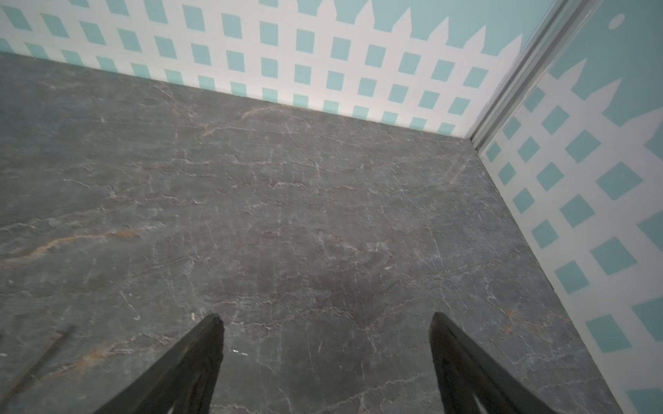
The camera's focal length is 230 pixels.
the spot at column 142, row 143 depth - 30 cm
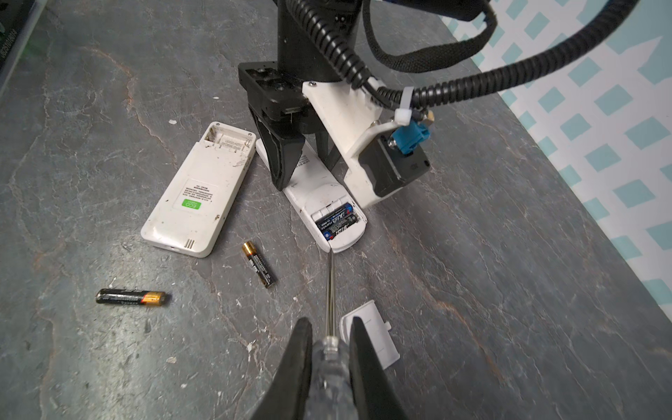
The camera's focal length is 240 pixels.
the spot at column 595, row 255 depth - 31 cm
